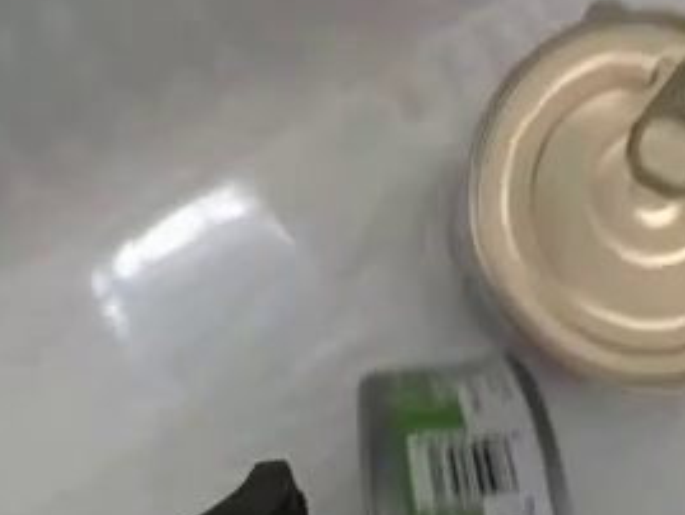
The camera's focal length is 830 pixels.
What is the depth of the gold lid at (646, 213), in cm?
19.3
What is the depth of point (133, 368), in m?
0.213
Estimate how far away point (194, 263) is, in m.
0.215
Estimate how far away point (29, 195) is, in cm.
21.0
